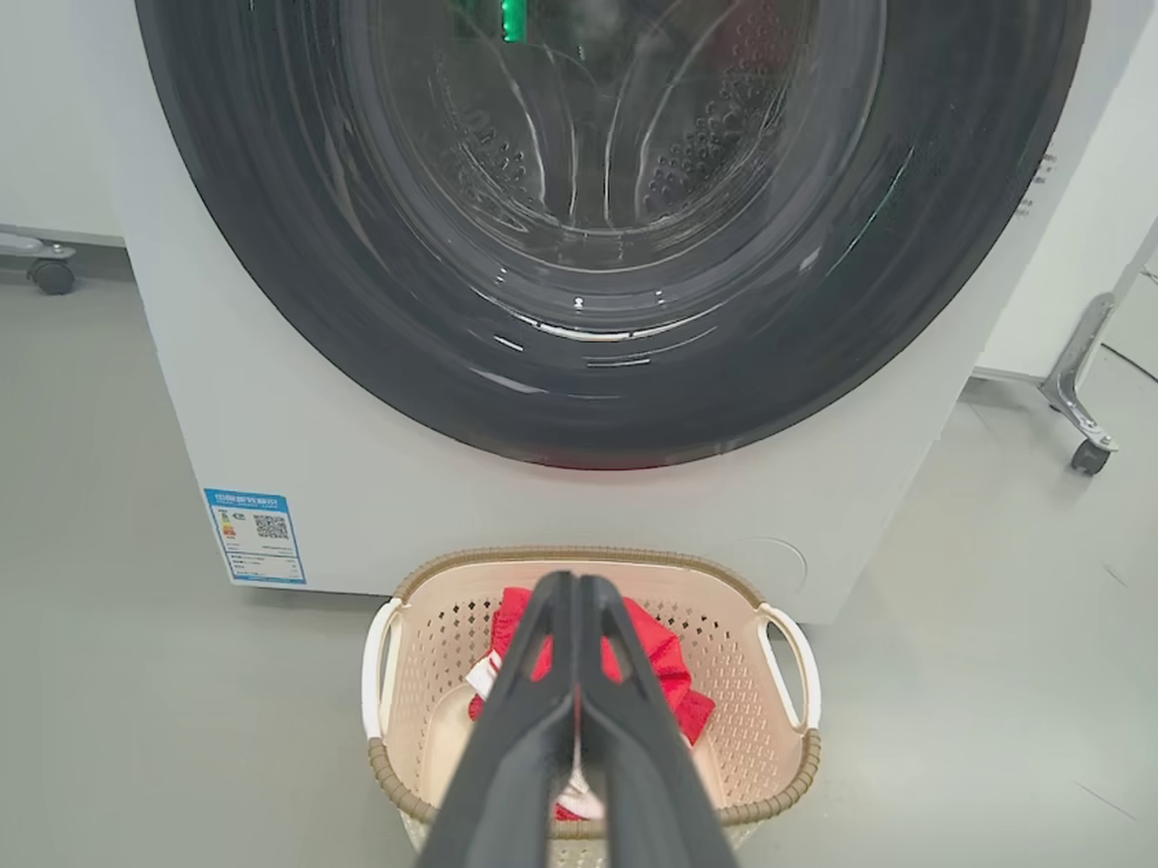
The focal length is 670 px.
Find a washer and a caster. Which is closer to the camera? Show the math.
Washer: pixel (579, 252), depth ≈ 45.6 cm
Caster: pixel (54, 279), depth ≈ 98.2 cm
Depths: 45.6 < 98.2
Answer: washer
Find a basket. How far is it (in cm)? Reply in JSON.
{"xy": [757, 754], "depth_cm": 47.0}
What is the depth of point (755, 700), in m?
0.488
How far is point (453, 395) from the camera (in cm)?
44.1
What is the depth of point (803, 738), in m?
0.421
